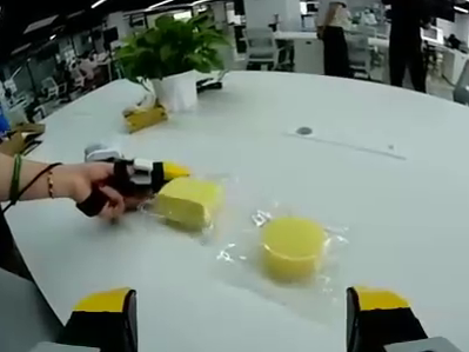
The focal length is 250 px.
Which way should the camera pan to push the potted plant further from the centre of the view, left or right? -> Right.
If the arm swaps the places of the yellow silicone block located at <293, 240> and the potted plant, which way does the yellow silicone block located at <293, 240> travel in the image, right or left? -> Left.
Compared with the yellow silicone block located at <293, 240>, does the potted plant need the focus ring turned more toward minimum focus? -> No.
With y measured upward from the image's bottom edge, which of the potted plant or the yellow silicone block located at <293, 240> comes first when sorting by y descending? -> The potted plant.
